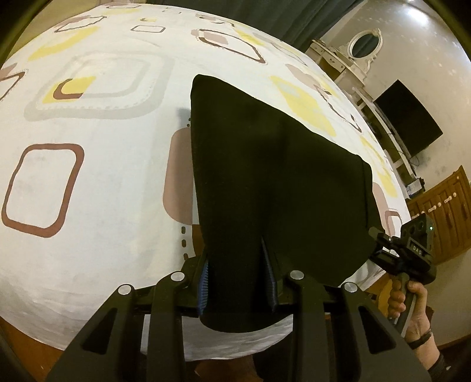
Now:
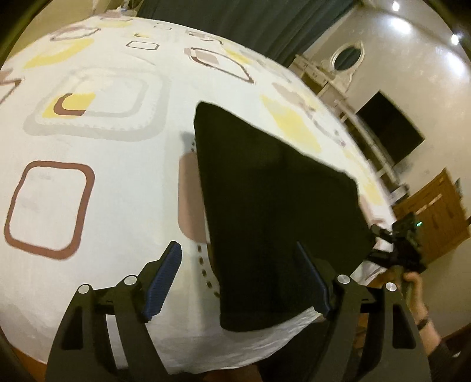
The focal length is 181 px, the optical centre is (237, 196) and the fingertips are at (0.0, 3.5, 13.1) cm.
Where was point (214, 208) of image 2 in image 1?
[201, 187]
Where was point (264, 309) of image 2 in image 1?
[248, 304]
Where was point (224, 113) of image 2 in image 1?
[223, 84]
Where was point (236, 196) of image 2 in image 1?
[228, 174]
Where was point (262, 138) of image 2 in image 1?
[263, 110]
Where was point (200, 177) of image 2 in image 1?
[192, 153]
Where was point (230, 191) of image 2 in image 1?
[222, 168]
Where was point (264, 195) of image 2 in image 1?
[261, 175]
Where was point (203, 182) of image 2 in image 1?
[195, 158]
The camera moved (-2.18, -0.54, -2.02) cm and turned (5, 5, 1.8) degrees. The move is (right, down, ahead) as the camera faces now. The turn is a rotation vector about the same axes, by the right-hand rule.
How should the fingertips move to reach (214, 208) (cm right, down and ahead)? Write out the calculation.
Same point in image 1: (201, 187)
Lens distortion: small
Corrected for the turn = (201, 187) rotated by (-5, -5, -1.8) degrees = (184, 204)
Disparity in x = 184 - 214 = -30 px
Pixels from centre = 184 - 237 = -53 px
Depth = (focal length · move right - pixels from centre · move ahead) / disparity = (181 · (-2.18) - (-53) · (-2.02)) / (-30) = (-394.58 - 107.06) / (-30) = -501.64 / (-30) = 16.7 cm
Right of the camera = (x - centre x) · depth / focal length = (214 - 237) · 16.7 / 181 = -2.1 cm
Down from the camera = (y - centre y) · depth / focal length = (208 - 196) · 16.7 / 181 = 1.1 cm
From the fingertips = (right, down, depth) - fingertips = (-2.1, 1.1, 16.7) - (0.0, 3.5, 13.1) = (-2.1, -2.4, 3.6) cm
Between the fingers? no
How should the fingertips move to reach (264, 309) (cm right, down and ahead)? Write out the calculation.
Same point in image 1: (248, 304)
Lens distortion: too large to triangulate
Depth by eye ≈ 13.8 cm
Right of the camera ≈ 2.4 cm
Down from the camera ≈ 10.2 cm
From the fingertips = (right, down, depth) - fingertips = (2.4, 10.2, 13.8) - (0.0, 3.5, 13.1) = (2.4, 6.7, 0.7) cm
Between the fingers? no
